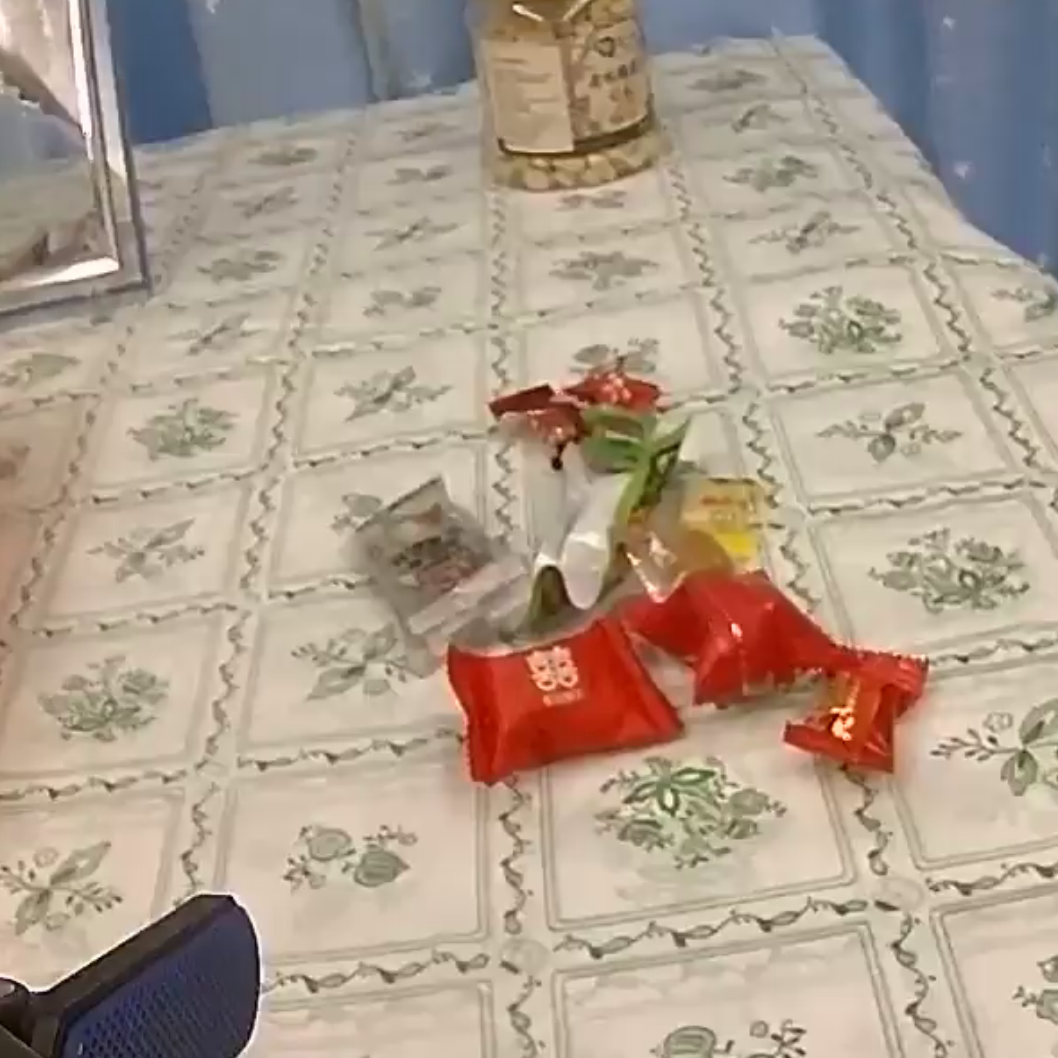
How wide must the gripper open to fit around the red candy seen at (574, 694)?
=> roughly 0.034m
What is the depth value of the red candy seen at (574, 694)?
=> It's about 0.399m away.
Determine the length of the red candy seen at (574, 694).
=> About 0.059m.
